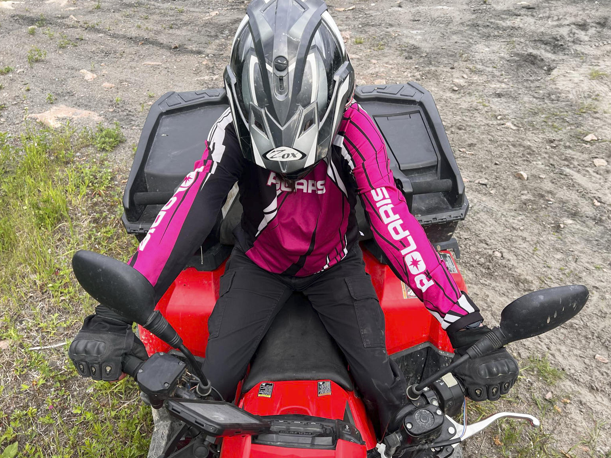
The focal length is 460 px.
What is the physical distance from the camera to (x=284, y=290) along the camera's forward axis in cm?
228

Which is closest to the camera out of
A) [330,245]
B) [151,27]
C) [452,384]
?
[452,384]

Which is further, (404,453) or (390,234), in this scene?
(390,234)

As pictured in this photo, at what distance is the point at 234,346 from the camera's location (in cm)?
205

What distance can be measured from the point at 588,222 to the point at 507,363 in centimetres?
324

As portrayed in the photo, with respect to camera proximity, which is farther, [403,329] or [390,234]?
[403,329]

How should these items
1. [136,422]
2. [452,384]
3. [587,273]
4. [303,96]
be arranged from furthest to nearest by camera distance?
[587,273], [136,422], [303,96], [452,384]

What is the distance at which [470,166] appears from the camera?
4.81m

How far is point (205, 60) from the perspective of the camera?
671 cm

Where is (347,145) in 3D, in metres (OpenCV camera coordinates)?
(0.19, -0.39, 2.16)

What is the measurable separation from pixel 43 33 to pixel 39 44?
48 cm

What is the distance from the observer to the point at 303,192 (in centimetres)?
221

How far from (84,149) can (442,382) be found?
188 inches

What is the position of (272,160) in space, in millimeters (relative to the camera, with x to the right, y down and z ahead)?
(-136, -281, 1892)

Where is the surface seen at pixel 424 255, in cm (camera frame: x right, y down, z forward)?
(50, 11, 194)

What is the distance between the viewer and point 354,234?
239 cm

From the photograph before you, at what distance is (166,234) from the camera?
1910mm

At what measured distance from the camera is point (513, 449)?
2757 mm

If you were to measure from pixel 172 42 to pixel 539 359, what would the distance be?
663 centimetres

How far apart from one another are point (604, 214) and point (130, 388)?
4220mm

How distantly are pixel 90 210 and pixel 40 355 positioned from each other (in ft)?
5.12

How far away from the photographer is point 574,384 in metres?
3.08

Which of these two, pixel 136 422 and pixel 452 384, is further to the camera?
pixel 136 422
